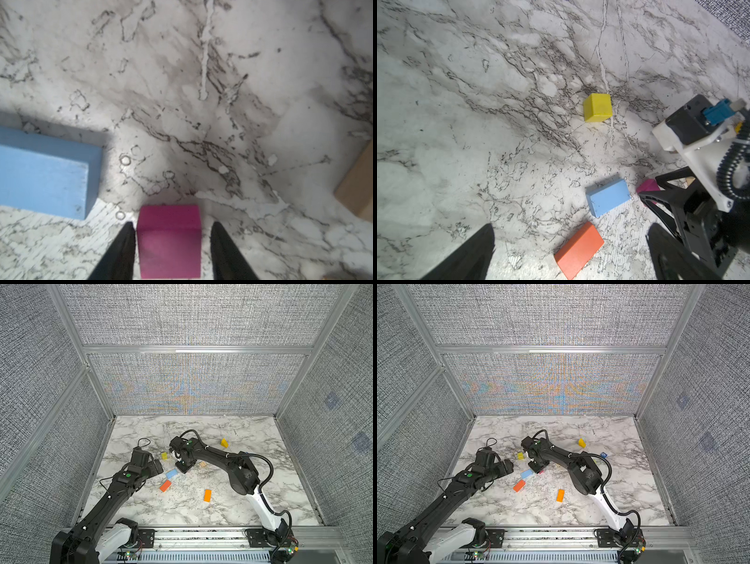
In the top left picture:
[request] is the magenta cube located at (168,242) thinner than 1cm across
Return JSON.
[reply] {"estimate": false}
